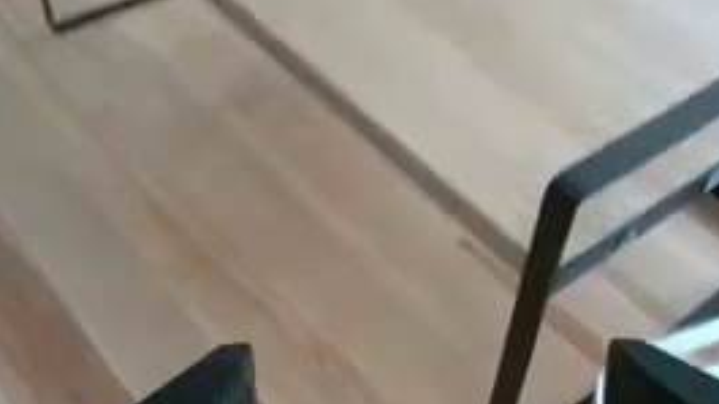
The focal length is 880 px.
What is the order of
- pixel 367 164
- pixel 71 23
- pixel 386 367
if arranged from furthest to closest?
pixel 71 23, pixel 367 164, pixel 386 367

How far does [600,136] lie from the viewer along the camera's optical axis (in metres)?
0.296

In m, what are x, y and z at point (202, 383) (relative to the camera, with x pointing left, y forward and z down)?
(0.016, 0.089, 0.019)

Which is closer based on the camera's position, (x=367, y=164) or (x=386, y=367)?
(x=386, y=367)

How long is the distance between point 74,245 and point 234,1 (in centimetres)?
17.3

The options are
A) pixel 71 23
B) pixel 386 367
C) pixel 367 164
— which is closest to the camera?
pixel 386 367

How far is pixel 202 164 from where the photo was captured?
1.628 ft

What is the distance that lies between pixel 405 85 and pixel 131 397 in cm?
18.9

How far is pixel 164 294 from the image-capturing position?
1.407 feet

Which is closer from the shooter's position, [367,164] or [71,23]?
[367,164]

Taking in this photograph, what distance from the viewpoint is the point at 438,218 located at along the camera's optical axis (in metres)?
0.473

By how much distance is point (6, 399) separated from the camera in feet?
1.259

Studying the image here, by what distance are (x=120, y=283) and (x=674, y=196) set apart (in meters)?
0.268

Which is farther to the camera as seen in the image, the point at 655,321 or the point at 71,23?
the point at 71,23

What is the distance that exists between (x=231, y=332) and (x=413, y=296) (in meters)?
0.090

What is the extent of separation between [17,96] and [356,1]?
0.274 m

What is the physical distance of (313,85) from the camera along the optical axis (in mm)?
321

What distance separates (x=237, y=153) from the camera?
1.651 feet

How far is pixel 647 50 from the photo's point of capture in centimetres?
33.2

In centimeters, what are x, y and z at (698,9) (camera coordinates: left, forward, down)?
(-13.6, 35.3, -7.7)

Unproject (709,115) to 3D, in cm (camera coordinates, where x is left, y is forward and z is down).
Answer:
(-10.2, 25.7, -2.5)

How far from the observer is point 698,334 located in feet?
1.077

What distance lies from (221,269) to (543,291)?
0.728 ft
